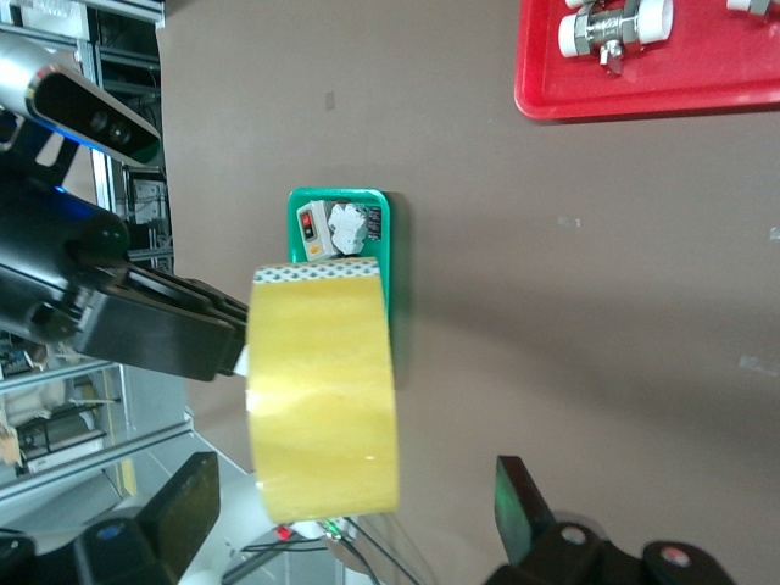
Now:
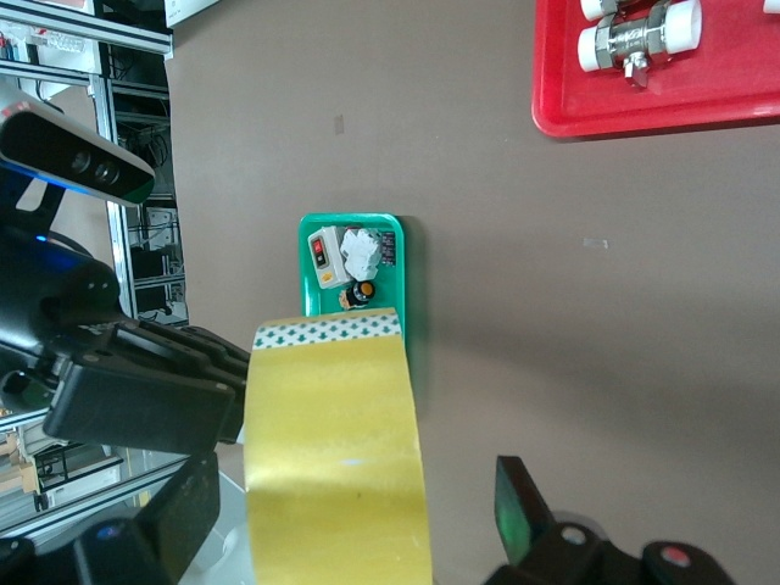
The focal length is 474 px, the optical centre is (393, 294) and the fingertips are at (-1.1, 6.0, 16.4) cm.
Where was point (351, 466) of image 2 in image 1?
[335, 374]
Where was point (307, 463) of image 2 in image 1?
[299, 372]
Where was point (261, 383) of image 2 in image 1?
[261, 309]
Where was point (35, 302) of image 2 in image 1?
[59, 243]
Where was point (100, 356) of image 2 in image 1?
[120, 289]
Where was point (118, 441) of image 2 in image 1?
[134, 363]
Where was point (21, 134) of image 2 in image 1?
[51, 93]
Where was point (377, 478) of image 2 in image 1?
[355, 384]
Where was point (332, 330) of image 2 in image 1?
[321, 271]
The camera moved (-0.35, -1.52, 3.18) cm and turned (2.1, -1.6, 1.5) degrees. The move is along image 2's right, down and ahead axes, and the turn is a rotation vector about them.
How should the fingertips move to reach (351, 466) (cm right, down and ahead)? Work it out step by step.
Same point in image 1: (335, 374)
Lens distortion: small
Without the rotation = (335, 374) rotated by (-2.1, 1.6, -1.5) degrees = (350, 393)
Disparity in y = 393 - 466 = -73 px
Pixels from centre = 393 - 294 = 99 px
Depth = (focal length * move down - pixels from centre * move ahead) / disparity = (474 * (-1.52) - 99 * 3.18) / (-73) = (-720.48 - 314.82) / (-73) = -1035.3 / (-73) = 14.2 cm
Right of the camera = (x - centre x) * depth / focal length = (351 - 393) * 14.2 / 474 = -1.3 cm
Down from the camera = (y - centre y) * depth / focal length = (466 - 294) * 14.2 / 474 = 5.2 cm
From the fingertips = (right, down, depth) - fingertips = (-1.3, 5.2, 14.2) - (-1.1, 6.0, 16.4) = (-0.2, -0.8, -2.2) cm
Between the fingers? maybe
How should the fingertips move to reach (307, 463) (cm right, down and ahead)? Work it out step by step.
Same point in image 1: (299, 372)
Lens distortion: small
Without the rotation = (299, 372) rotated by (-2.1, 1.6, -1.5) degrees = (314, 392)
Disparity in y = 392 - 463 = -71 px
Pixels from centre = 392 - 294 = 98 px
Depth = (focal length * move down - pixels from centre * move ahead) / disparity = (474 * (-1.52) - 98 * 3.18) / (-71) = (-720.48 - 311.64) / (-71) = -1032.12 / (-71) = 14.5 cm
Right of the camera = (x - centre x) * depth / focal length = (307 - 393) * 14.5 / 474 = -2.6 cm
Down from the camera = (y - centre y) * depth / focal length = (463 - 294) * 14.5 / 474 = 5.2 cm
From the fingertips = (right, down, depth) - fingertips = (-2.6, 5.2, 14.5) - (-1.1, 6.0, 16.4) = (-1.5, -0.8, -1.9) cm
Between the fingers? yes
